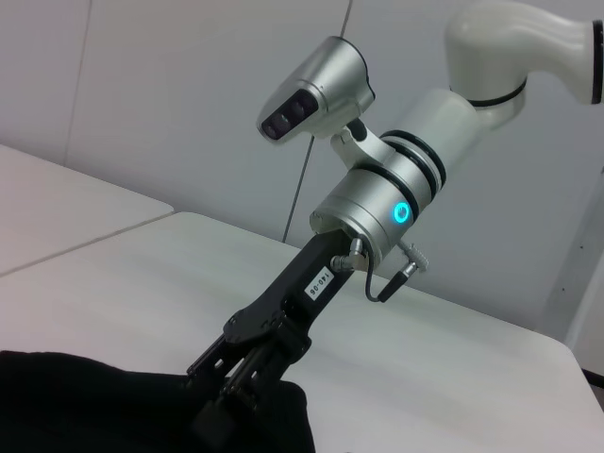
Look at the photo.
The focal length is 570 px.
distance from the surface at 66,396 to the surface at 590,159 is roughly 70.6 cm
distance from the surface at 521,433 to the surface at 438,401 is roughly 7.5 cm
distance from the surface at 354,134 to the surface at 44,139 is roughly 69.2 cm
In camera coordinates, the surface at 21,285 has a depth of 52.1 cm.
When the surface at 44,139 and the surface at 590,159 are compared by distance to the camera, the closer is the surface at 590,159.
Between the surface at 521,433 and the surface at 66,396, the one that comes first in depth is the surface at 66,396.
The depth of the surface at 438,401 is 52.7 cm.
